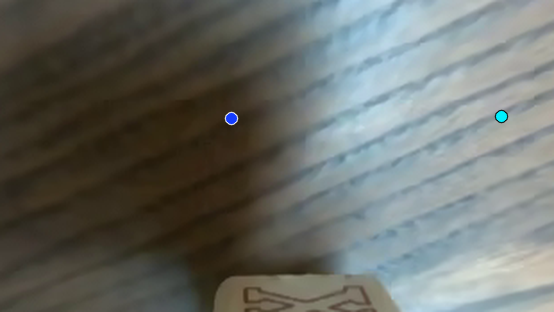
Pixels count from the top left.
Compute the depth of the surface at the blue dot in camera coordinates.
12 centimeters.
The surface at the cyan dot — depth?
12 centimeters.
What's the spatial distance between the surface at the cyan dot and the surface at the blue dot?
6 centimeters.
